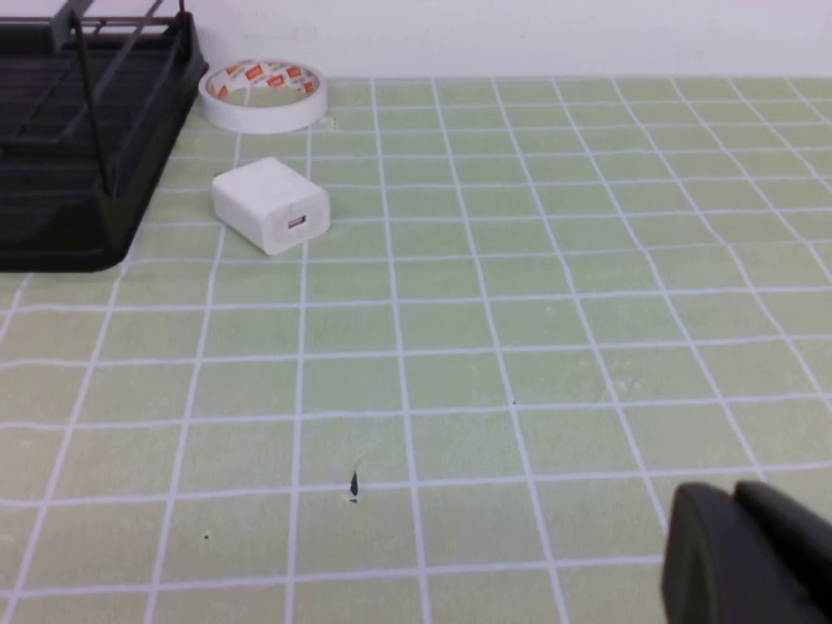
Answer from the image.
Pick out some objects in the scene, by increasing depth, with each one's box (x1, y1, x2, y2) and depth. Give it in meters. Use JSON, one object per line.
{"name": "black dish rack", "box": [0, 0, 207, 272], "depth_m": 0.415}
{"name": "white rectangular box", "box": [212, 157, 332, 255], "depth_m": 0.435}
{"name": "white tape roll", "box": [199, 61, 328, 134], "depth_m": 0.610}

